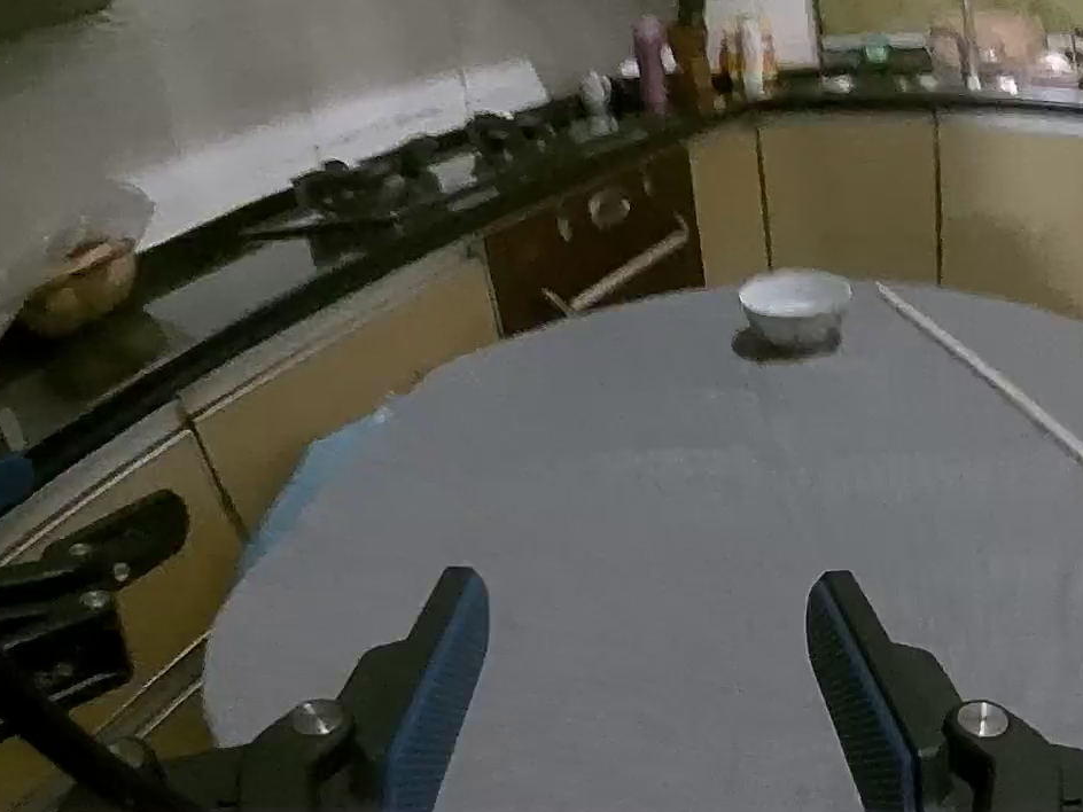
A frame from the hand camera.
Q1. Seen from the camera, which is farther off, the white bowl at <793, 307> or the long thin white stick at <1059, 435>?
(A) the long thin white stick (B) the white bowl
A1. B

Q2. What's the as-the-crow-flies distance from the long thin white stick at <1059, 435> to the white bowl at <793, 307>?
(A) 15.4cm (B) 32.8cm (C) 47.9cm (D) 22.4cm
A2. B

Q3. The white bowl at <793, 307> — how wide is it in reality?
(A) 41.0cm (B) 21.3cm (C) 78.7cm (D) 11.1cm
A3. D

